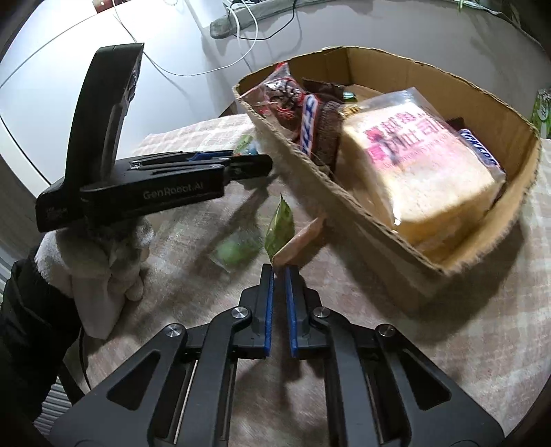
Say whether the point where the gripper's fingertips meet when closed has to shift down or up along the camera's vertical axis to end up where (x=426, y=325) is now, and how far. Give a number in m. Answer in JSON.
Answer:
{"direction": "down", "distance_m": 0.021}

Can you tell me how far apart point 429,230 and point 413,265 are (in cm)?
4.4

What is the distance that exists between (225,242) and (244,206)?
1.38 inches

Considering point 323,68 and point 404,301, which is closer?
point 404,301

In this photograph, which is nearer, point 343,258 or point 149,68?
point 343,258

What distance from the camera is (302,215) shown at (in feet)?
0.494

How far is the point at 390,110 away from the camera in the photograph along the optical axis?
0.116 m

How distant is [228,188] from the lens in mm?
193

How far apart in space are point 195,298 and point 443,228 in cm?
16.1

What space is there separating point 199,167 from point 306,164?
6.0 cm

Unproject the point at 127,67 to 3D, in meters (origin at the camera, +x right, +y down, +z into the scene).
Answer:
(-0.077, -0.078, 0.067)

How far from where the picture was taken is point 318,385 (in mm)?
82

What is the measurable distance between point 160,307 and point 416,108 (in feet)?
0.775

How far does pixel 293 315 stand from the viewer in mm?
81

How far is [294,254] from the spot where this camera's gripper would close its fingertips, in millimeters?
17

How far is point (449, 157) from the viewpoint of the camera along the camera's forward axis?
87 mm

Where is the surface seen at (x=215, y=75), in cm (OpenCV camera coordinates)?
(-20.6, -48.1, 57.7)

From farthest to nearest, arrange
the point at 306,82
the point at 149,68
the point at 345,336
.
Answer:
the point at 149,68 → the point at 306,82 → the point at 345,336

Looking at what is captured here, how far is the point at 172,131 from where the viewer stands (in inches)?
13.61

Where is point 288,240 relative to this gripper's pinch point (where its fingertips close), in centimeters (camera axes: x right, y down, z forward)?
(0.6, -2.1, 0.8)

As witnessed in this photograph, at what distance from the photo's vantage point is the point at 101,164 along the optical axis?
79 millimetres

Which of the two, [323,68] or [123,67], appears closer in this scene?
[123,67]

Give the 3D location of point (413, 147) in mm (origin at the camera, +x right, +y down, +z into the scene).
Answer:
(78, -40, 98)

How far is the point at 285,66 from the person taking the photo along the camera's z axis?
146 mm

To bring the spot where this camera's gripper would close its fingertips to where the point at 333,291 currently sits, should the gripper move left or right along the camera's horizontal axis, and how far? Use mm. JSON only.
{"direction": "right", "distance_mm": 31}

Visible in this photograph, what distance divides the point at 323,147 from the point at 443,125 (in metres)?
0.085

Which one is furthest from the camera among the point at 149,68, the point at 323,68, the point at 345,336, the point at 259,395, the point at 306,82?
the point at 149,68
